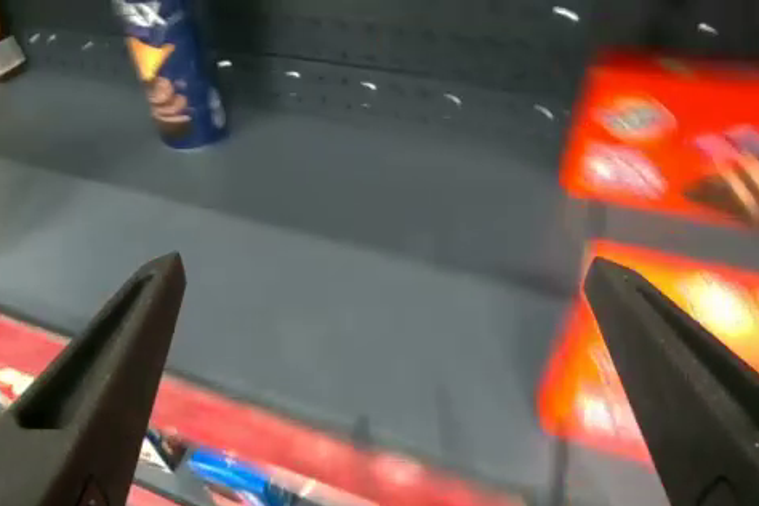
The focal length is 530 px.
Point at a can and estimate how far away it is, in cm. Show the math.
Position in the image: (164, 40)
Endpoints: (140, 78), (206, 60)
Size in pixels = √((206 - 140)² + (78 - 60)²) = 68 px
Real size ≈ 5.6 cm
Depth = focal length · real size / size in pixels = 530 · 5.6 / 68 = 43.6 cm
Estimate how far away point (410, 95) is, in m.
0.480
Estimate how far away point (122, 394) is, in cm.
8.9
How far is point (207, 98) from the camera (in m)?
0.455
